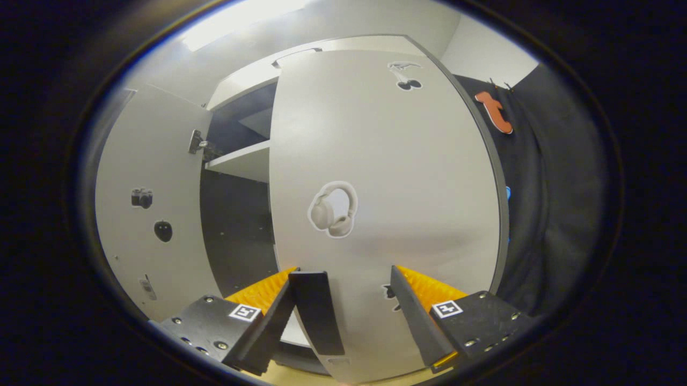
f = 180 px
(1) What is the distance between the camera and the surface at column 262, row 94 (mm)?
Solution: about 270 mm
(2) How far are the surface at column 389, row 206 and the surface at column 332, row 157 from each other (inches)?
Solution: about 2.9 in
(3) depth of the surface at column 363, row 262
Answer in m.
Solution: about 0.146 m
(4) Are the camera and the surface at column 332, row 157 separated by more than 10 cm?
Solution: yes
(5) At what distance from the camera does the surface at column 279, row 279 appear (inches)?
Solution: about 4.7 in
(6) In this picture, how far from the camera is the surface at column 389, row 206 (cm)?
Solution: about 15.0 cm
